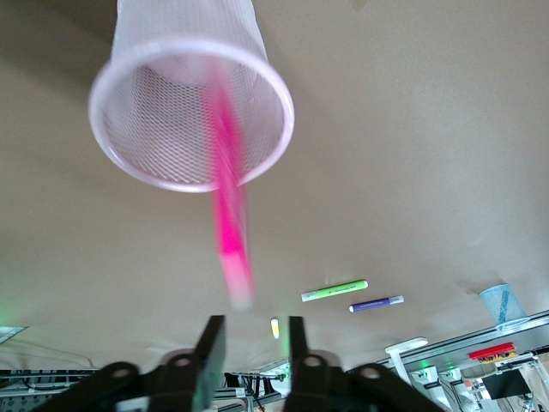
Range to the spot at pixel 253,339? A rough figure will do.
92 cm.

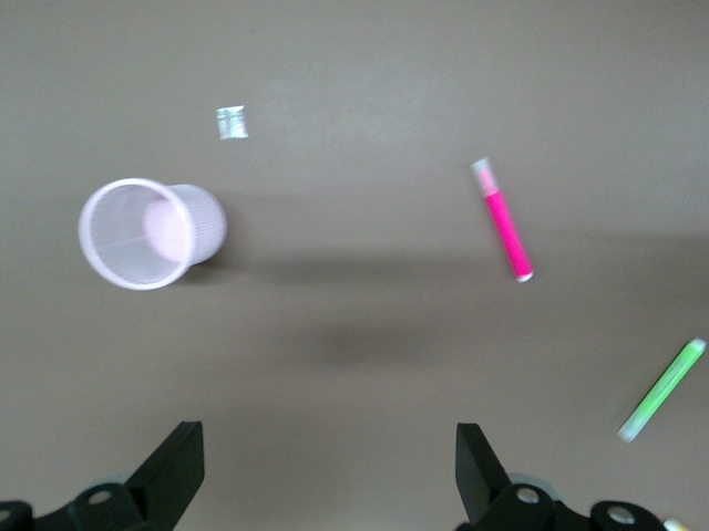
Range to the spot at pixel 341,31? A rough figure will do.
39 cm.

